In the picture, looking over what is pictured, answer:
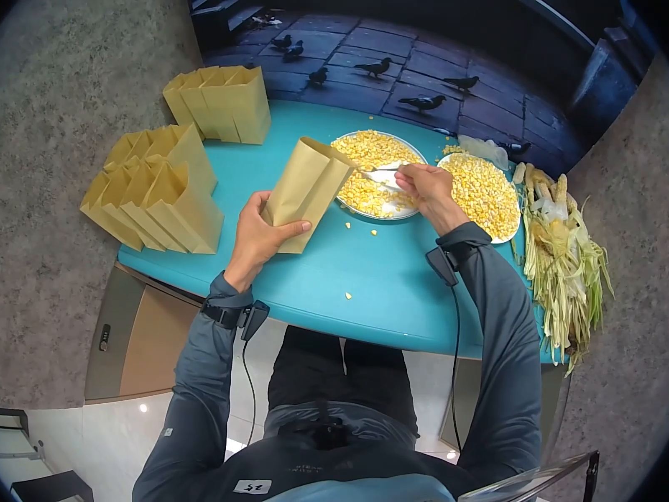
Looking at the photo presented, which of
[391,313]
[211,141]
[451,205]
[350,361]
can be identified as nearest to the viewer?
[451,205]

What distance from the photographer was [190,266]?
468 millimetres

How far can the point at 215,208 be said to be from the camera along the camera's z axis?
0.469 meters

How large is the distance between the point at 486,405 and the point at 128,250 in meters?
0.744

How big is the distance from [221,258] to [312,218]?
0.660 ft

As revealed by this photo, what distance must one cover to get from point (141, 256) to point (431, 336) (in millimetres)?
635

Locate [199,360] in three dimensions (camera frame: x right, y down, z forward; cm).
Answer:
(-20.8, 17.0, 33.3)

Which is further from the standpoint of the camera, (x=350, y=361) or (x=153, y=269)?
(x=350, y=361)

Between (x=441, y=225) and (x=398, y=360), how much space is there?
41.5cm

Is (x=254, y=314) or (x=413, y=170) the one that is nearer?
(x=254, y=314)

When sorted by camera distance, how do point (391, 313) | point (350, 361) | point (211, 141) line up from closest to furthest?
point (391, 313), point (211, 141), point (350, 361)

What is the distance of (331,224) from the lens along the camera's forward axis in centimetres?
50.5

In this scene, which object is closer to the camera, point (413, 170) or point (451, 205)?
point (451, 205)

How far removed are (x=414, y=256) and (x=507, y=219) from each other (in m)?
0.254

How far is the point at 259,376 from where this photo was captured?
103.6 cm

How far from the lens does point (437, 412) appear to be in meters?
1.002

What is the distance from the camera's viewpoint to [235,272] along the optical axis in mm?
356

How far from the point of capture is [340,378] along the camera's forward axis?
1.811ft

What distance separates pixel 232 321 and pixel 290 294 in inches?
4.83

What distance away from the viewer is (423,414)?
102.1cm

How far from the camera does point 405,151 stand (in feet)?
1.878

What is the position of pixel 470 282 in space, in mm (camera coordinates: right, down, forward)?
(220, 50, 371)

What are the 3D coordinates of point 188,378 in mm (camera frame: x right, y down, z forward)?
(-229, 203, 323)
